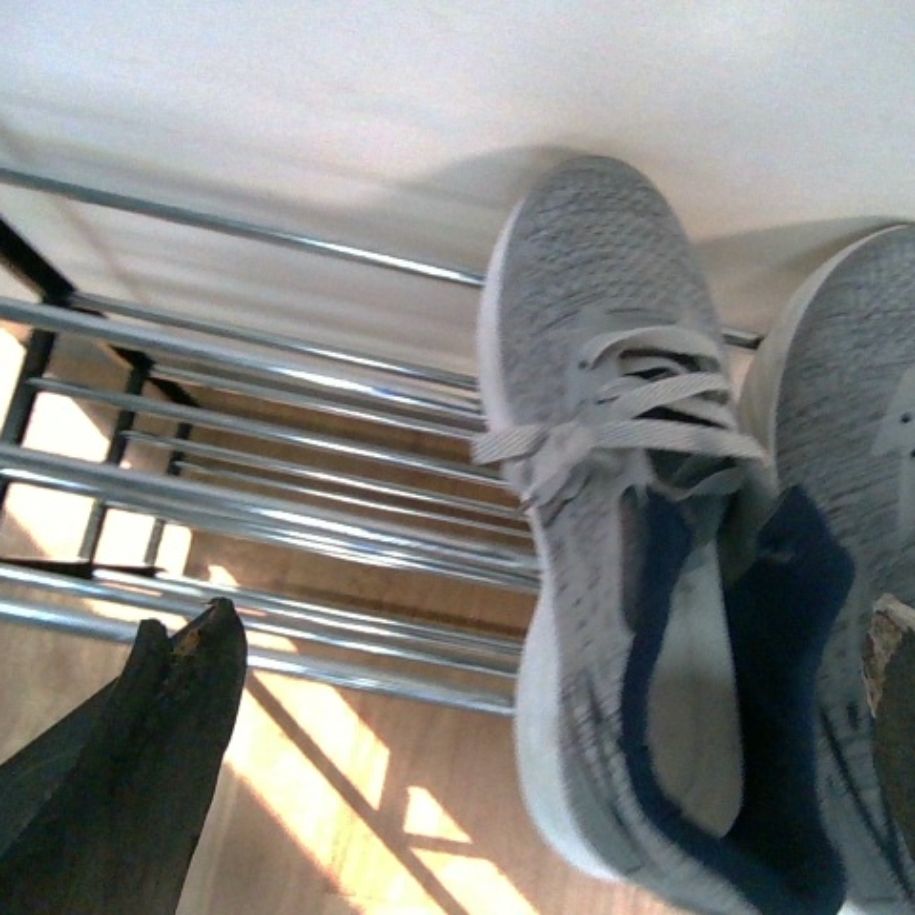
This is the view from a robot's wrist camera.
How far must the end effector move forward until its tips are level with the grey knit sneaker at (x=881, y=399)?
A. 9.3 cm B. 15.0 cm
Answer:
B
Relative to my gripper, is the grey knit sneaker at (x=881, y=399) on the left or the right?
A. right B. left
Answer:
A
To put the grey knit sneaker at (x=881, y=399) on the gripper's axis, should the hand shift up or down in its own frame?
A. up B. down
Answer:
B
